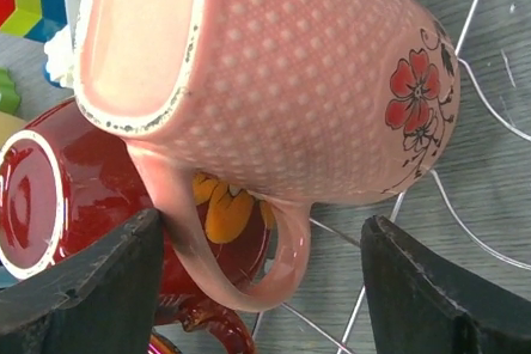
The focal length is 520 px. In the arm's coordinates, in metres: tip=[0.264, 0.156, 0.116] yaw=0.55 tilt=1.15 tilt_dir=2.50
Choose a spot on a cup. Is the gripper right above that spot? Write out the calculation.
Cup: pixel (280, 89)
Going straight down, the gripper lands at: (299, 227)
Offset right in the image ≈ 0.023 m (as if seen from straight overhead; perspective puts the point's pixel left of the landing spot)
Offset up in the image ≈ 0.032 m
Image right, in the arm's axes = (cos(yaw), sin(yaw)) = (cos(0.55), sin(0.55)) = (0.853, 0.523)
Image up, in the arm's axes = (-sin(yaw), cos(yaw)) = (-0.523, 0.853)
Move = offset right × image right + offset up × image up = 0.023 × (0.853, 0.523) + 0.032 × (-0.523, 0.853) = (0.003, 0.039) m
Goal = tip + move = (0.264, 0.156) + (0.003, 0.039) = (0.267, 0.195) m
Distance to move = √(0.003² + 0.039²) = 0.039 m
Lined up (within 0.02 m)? 0.039 ≥ 0.02, so no
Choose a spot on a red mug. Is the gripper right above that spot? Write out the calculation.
Red mug: pixel (68, 193)
Going straight down, the gripper lands at: (299, 227)
Offset right in the image ≈ -0.067 m
Offset up in the image ≈ 0.012 m
Image right, in the arm's axes = (cos(yaw), sin(yaw)) = (cos(0.55), sin(0.55)) = (0.853, 0.523)
Image up, in the arm's axes = (-sin(yaw), cos(yaw)) = (-0.523, 0.853)
Move = offset right × image right + offset up × image up = -0.067 × (0.853, 0.523) + 0.012 × (-0.523, 0.853) = (-0.063, -0.025) m
Goal = tip + move = (0.264, 0.156) + (-0.063, -0.025) = (0.201, 0.131) m
Distance to move = √((-0.063)² + (-0.025)²) = 0.068 m
Lined up (within 0.02 m)? 0.068 ≥ 0.02, so no
